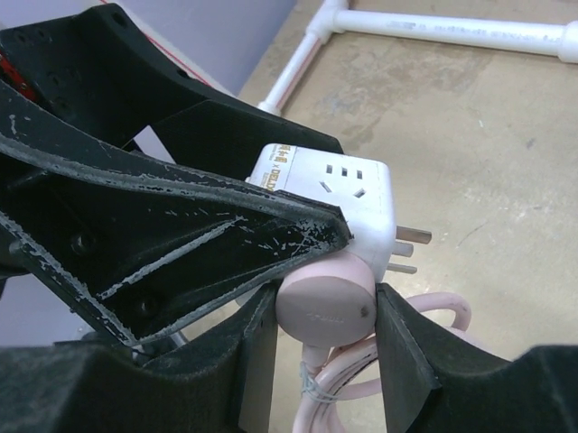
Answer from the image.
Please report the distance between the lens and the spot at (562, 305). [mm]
I'd estimate 264 millimetres.

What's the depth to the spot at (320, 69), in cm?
About 55.4 centimetres from the camera.

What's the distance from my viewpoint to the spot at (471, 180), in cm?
Approximately 34.6 centimetres.

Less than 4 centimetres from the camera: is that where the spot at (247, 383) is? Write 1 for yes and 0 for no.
0

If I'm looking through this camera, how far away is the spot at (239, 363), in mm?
81 millimetres, roughly.

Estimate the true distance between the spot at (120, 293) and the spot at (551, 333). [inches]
About 11.1 inches.

